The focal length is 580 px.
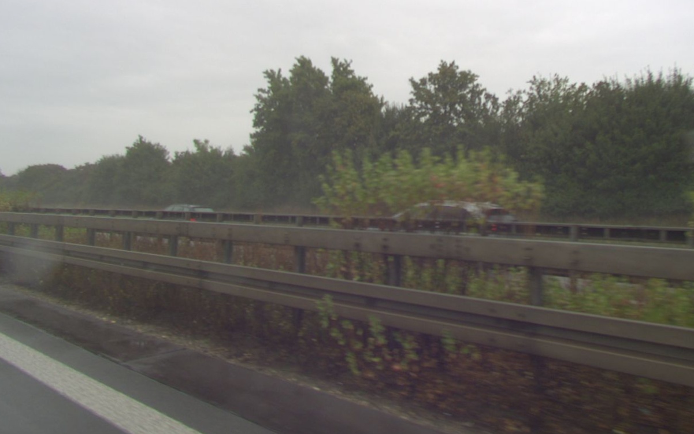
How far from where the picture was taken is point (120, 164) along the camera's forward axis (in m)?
68.6

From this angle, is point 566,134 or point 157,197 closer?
point 566,134

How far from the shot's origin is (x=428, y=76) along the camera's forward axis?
35.7 meters

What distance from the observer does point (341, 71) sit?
46.8m

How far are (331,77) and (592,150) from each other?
2516 centimetres

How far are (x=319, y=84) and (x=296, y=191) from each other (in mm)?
8189

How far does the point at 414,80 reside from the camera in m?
35.0

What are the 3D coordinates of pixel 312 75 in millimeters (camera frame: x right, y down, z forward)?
(-2622, -10516, 43867)

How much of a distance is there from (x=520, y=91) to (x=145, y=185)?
43573 millimetres

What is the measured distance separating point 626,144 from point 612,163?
133 centimetres

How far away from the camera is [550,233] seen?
1107 inches

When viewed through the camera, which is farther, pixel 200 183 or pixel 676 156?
pixel 200 183

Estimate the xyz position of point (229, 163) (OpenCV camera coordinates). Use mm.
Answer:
(-10761, -4813, 54073)

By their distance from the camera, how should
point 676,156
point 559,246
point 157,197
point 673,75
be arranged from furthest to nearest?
1. point 157,197
2. point 673,75
3. point 676,156
4. point 559,246

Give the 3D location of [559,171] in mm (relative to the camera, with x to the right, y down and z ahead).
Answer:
(11410, -2343, 30107)

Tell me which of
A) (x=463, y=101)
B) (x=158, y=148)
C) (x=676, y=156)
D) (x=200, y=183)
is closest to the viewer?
(x=676, y=156)

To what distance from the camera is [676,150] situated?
995 inches

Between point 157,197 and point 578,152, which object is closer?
point 578,152

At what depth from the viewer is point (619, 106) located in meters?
27.7

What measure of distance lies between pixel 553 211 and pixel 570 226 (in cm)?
142

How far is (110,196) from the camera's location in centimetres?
6788

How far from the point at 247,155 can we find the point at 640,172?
119 feet

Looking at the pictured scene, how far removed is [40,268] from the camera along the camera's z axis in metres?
10.8
